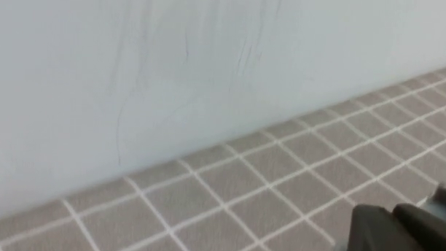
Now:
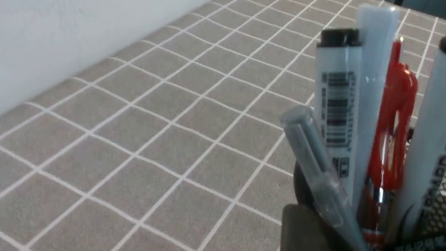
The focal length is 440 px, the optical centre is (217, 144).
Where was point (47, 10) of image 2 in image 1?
[219, 83]
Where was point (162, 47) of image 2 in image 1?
[315, 131]
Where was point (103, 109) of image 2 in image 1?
[242, 183]
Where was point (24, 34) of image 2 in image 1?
[194, 101]
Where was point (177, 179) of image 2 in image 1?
out of view
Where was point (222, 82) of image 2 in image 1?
[369, 184]
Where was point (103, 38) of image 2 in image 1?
[261, 113]
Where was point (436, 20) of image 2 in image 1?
out of view
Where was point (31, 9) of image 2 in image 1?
[206, 81]
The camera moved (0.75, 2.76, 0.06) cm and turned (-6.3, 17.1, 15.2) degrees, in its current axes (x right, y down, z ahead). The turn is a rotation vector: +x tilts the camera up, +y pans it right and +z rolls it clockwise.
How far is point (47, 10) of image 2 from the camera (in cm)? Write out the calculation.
In image 1: (219, 83)
Lens distortion: small
Without the rotation = (219, 83) rotated by (6.3, -17.1, -15.2) degrees = (59, 49)
Parallax in y = 49 - 10 = 39 px
Pixels from centre = 49 - 144 = -95 px
Depth = (focal length · move down - pixels from centre · move ahead) / parallax = (440 · 2.76 - (-95) · 0.06) / 39 = (1214.4 - (-5.7)) / 39 = 1220.1 / 39 = 31.3 cm
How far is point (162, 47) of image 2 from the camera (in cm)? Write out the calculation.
In image 1: (315, 131)
Lens distortion: small
Without the rotation = (315, 131) rotated by (6.3, -17.1, -15.2) degrees = (171, 75)
Parallax in y = 75 - 47 = 28 px
Pixels from centre = 75 - 144 = -69 px
Depth = (focal length · move down - pixels from centre · move ahead) / parallax = (440 · 2.76 - (-69) · 0.06) / 28 = (1214.4 - (-4.14)) / 28 = 1218.54 / 28 = 43.5 cm
